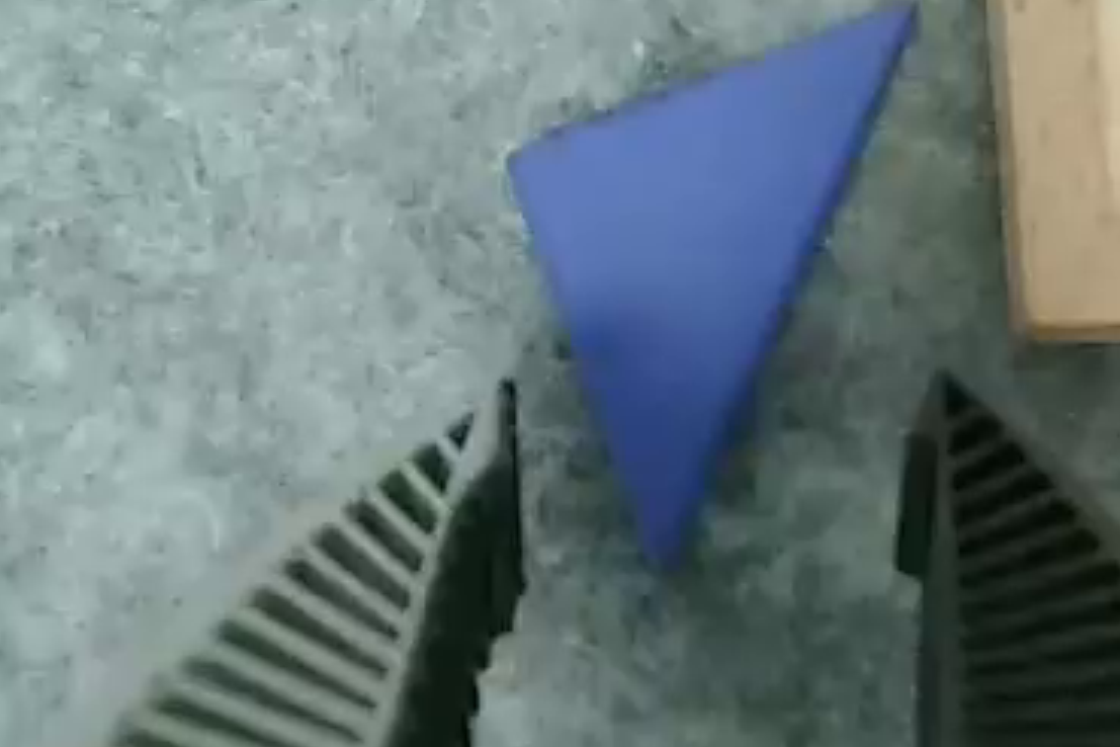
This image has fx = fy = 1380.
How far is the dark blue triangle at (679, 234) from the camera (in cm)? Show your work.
Real size ≈ 2.9 cm
Opposite edges: (510, 158), (800, 289)
Apparent size = √((800 - 510)² + (289 - 158)²) = 318 px
Distance from the camera = focal length × real size / apparent size = 1380 × 2.9 / 318 = 12.6 cm
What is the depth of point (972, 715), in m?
0.092
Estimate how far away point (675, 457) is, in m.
0.125
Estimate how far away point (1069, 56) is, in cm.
13.5
